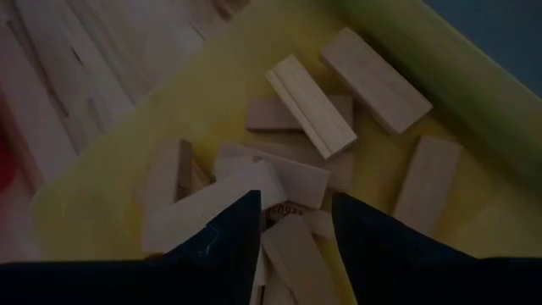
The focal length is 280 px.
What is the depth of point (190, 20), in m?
0.245
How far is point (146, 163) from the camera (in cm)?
20.9
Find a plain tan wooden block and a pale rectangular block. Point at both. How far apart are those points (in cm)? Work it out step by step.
Plain tan wooden block: pixel (398, 104), depth ≈ 16.5 cm
Pale rectangular block: pixel (435, 159), depth ≈ 16.4 cm
Difference in the image plane ≈ 4.0 cm
Depth difference = 16.5 - 16.4 = 0.1 cm
Straight-line distance = √(difference in the image plane² + depth difference²) = √(4.0² + 0.1²) = 4.0 cm
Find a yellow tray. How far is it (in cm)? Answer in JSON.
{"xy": [85, 207], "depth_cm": 19.5}
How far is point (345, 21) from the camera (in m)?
0.198
